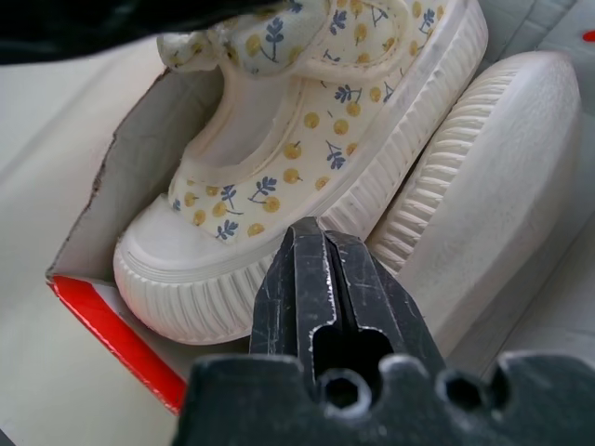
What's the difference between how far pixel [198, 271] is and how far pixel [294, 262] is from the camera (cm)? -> 4.1
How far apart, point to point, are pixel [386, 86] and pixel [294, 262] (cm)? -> 6.5
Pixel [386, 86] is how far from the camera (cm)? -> 10.6
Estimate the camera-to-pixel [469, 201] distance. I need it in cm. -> 10.1
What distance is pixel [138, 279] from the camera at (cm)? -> 11.8
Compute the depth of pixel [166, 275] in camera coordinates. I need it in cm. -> 11.4
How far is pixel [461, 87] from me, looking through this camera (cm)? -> 11.6
